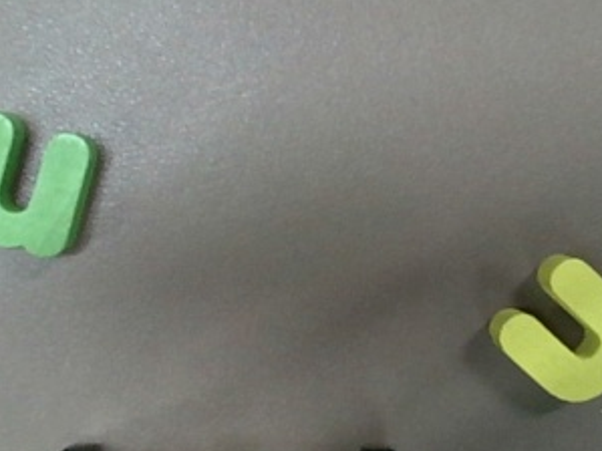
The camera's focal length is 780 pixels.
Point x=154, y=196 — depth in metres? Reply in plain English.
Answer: The camera depth at point x=154, y=196 is 0.150 m.
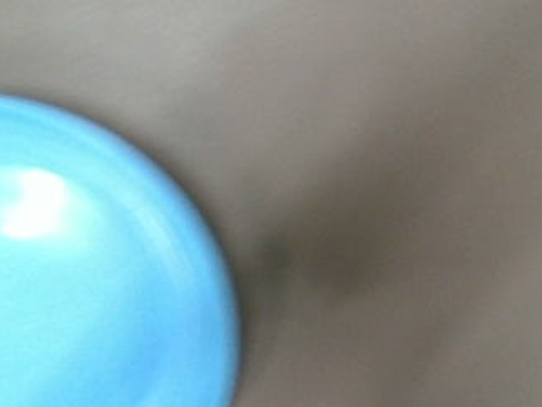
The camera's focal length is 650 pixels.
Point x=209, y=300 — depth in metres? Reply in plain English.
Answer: The camera depth at point x=209, y=300 is 0.258 m.
